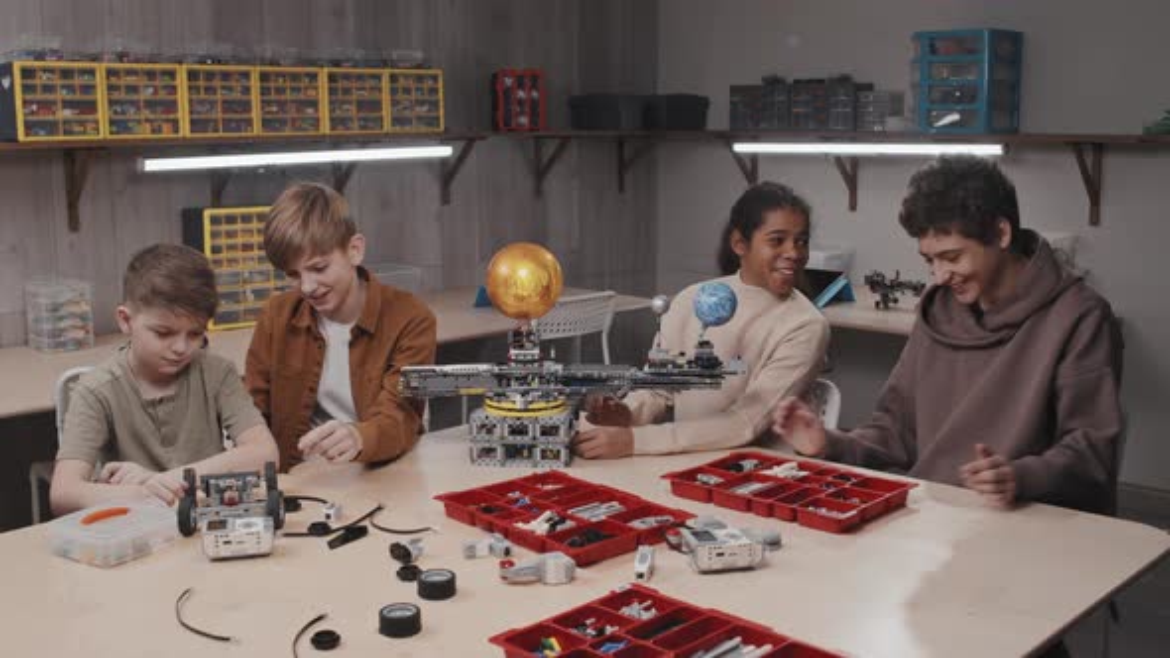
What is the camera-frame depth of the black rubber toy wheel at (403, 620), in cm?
165.0
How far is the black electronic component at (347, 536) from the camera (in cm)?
204.3
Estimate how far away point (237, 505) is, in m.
2.04
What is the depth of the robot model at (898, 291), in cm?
494.1
